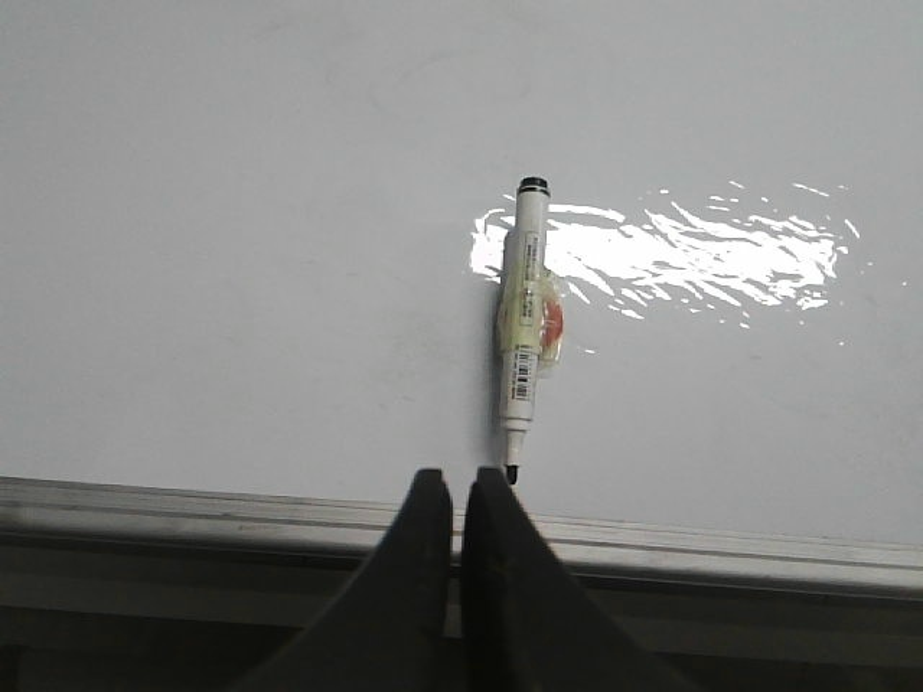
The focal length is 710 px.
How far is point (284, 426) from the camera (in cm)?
30.3
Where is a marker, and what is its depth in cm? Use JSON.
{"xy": [521, 320], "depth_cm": 30.4}
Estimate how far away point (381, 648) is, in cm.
6.7
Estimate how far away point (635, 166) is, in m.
0.366
